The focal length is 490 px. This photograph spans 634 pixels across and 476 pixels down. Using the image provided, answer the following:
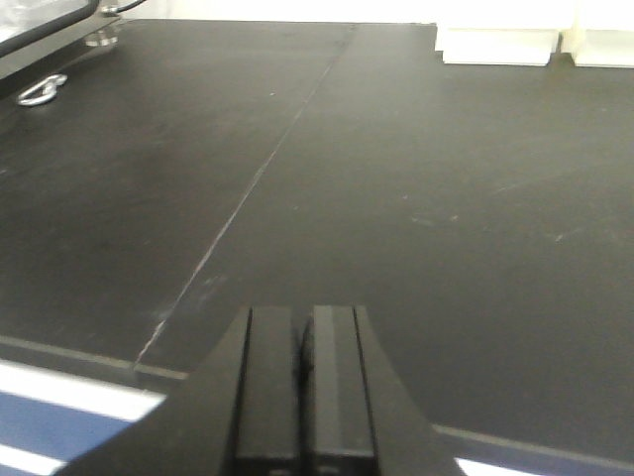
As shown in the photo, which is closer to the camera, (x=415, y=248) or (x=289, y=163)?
(x=415, y=248)

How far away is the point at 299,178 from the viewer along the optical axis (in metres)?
0.443

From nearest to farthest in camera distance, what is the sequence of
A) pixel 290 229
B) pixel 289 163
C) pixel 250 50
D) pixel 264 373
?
pixel 264 373, pixel 290 229, pixel 289 163, pixel 250 50

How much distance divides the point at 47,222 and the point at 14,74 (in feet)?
1.491

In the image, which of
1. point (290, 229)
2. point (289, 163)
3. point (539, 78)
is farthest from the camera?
point (539, 78)

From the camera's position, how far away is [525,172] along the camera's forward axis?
42.3 cm

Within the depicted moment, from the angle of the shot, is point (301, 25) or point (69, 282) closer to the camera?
point (69, 282)

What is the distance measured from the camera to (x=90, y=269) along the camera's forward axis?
36.0 cm

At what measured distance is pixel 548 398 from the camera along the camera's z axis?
249 millimetres

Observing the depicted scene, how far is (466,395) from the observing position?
0.823 feet

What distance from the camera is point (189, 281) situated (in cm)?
34.8

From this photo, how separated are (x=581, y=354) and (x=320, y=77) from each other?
48.6cm

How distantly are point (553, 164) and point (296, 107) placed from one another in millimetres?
283

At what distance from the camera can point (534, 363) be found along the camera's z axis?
0.871ft

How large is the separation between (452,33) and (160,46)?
0.505m

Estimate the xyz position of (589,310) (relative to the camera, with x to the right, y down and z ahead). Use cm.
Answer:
(16.8, 5.6, 29.2)

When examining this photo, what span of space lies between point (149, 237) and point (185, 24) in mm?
781

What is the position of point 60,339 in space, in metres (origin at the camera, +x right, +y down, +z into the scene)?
(-0.154, 0.078, 0.311)

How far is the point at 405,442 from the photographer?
2.80 inches

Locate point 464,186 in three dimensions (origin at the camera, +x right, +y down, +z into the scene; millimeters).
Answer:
(132, -24, 409)

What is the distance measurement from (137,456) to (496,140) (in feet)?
1.538

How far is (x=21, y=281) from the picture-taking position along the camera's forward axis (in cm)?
36.2
